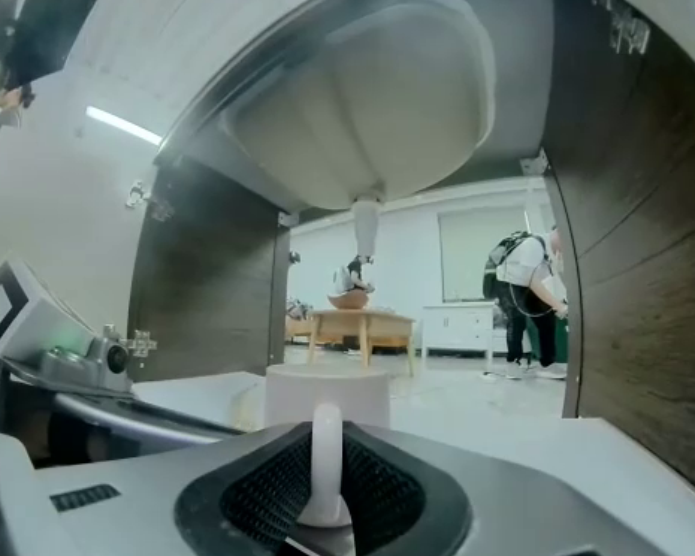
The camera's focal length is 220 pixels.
In this photo, of the spot at pixel 446,395 and the spot at pixel 401,232, the one closer to the camera is the spot at pixel 446,395.
By my estimate, the spot at pixel 492,196 is 369.2 cm from the camera.
Taking depth into account, the spot at pixel 235,320 and the spot at pixel 401,232 are 413.7 cm apart.
From the spot at pixel 492,389 to the spot at pixel 492,196 it is 368.9 cm.
Seen from the camera, of the spot at pixel 353,189 and the spot at pixel 492,389 the further one is the spot at pixel 492,389.
From the viewpoint of this photo, the spot at pixel 235,320 is 53.6 cm away.
From where the picture was taken, the spot at pixel 208,156 is about 47.4 cm away.
